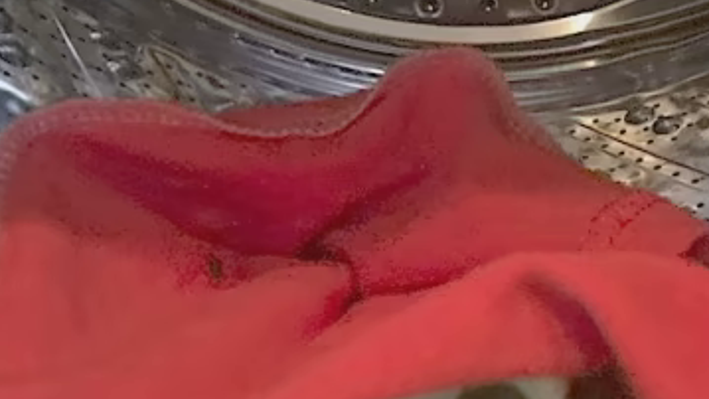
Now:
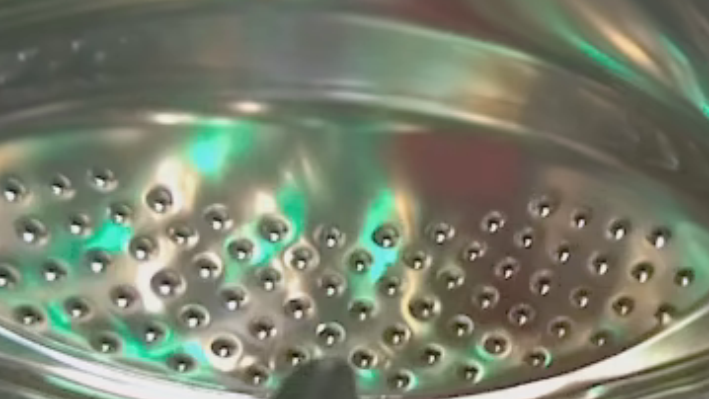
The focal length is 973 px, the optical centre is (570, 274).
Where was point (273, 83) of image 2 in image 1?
out of view
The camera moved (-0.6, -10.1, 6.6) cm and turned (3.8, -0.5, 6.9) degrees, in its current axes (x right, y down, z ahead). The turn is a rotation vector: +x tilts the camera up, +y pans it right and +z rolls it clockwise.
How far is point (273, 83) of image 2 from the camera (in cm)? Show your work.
In image 1: out of view, so can't triangulate
Depth by eye: about 26.1 cm
